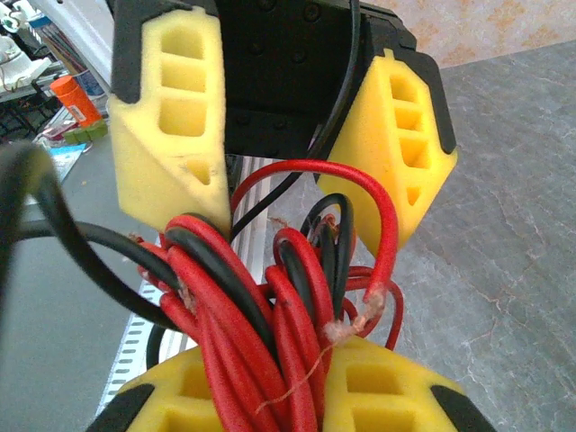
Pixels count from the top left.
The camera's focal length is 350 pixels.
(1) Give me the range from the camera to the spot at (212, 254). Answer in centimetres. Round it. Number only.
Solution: 6
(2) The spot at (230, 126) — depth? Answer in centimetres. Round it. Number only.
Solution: 15
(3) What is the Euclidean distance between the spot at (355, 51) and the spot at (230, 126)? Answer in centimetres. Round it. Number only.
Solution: 6
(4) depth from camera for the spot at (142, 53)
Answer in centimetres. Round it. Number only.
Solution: 8
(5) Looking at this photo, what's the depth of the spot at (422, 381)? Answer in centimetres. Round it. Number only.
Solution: 6
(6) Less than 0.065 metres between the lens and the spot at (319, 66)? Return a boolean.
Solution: False
